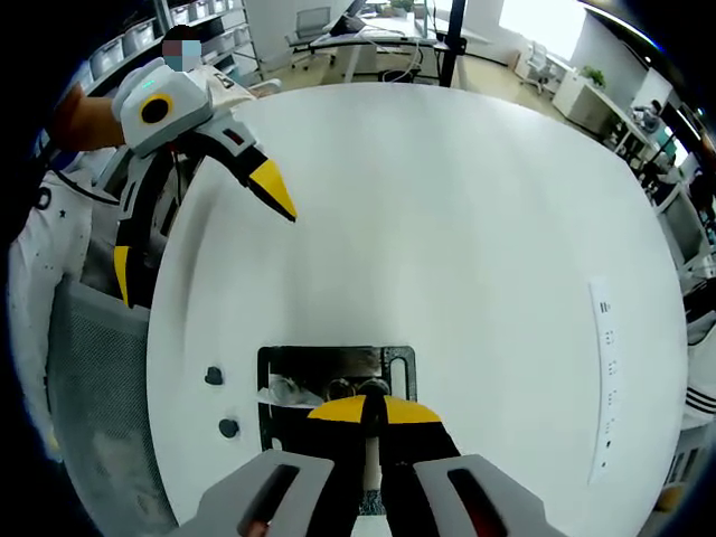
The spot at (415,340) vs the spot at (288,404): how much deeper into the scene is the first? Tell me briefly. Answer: 5.6 centimeters.
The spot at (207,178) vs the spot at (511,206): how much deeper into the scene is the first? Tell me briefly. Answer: 3.7 centimeters.
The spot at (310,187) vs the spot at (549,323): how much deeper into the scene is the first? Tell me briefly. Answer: 6.1 centimeters.
